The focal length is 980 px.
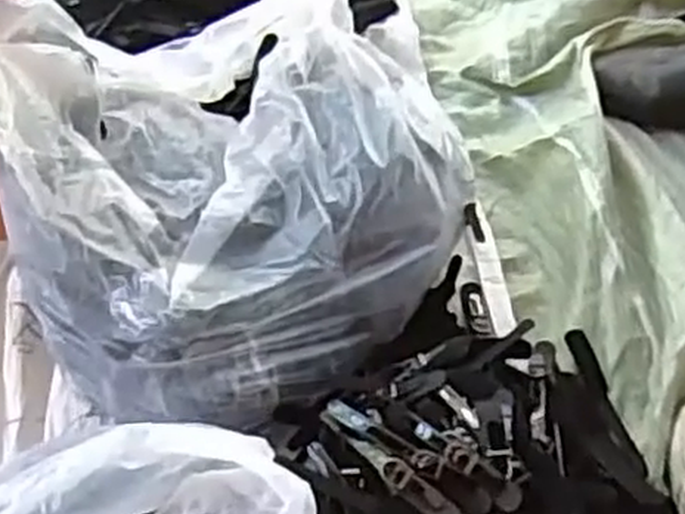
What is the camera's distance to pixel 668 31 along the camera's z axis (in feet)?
3.27

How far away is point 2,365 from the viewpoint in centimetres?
78.7

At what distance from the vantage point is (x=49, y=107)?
31.08 inches

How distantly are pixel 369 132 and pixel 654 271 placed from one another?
11.09 inches

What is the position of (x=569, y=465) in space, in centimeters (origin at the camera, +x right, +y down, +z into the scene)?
(16.0, 15.0, 72.8)

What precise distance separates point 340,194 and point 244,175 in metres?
0.08

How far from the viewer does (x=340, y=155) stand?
756 mm

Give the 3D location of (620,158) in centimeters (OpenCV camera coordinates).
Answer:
(24.4, -8.8, 90.3)

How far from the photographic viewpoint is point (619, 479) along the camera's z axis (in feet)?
2.44

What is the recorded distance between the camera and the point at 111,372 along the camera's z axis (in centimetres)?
71.4

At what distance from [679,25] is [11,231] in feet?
2.20

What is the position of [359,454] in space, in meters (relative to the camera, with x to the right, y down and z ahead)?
(0.009, 0.135, 0.677)

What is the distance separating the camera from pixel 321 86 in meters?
0.77

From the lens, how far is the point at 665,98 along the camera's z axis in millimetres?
951

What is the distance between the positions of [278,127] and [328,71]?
0.06 m

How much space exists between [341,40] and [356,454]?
0.32m

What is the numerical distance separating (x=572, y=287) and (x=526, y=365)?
85mm

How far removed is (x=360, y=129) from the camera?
0.76 metres

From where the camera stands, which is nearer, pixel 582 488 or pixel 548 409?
pixel 582 488
